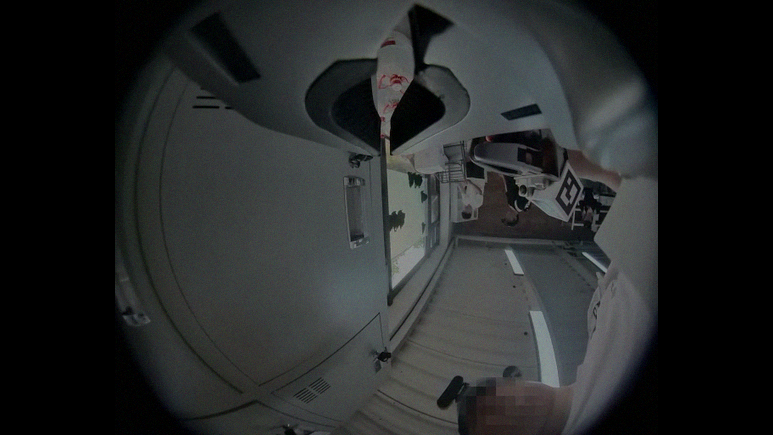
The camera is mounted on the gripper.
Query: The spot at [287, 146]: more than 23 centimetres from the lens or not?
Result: no
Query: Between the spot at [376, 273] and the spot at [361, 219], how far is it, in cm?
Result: It's about 11.6 centimetres.
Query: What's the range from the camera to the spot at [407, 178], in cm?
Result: Around 198.9 centimetres.
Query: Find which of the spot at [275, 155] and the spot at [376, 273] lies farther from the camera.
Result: It would be the spot at [376, 273].
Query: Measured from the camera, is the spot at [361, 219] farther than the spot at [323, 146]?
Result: yes
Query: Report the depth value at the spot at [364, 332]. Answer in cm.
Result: Approximately 21.0 centimetres.
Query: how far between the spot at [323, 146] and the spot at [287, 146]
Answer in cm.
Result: ~4.4 centimetres
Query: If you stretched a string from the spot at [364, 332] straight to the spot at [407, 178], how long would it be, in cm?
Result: 201.5 centimetres or so.
